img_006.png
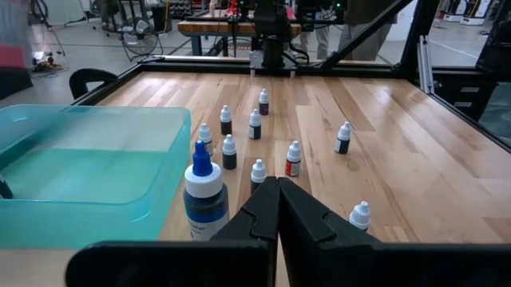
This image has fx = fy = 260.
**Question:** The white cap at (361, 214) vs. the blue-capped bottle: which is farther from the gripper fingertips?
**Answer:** the white cap

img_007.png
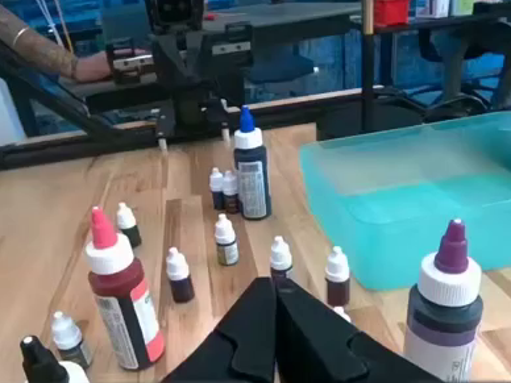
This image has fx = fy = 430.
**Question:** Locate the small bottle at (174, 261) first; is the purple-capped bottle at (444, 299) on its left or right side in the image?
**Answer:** right

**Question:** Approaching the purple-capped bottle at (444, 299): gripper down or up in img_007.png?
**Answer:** down

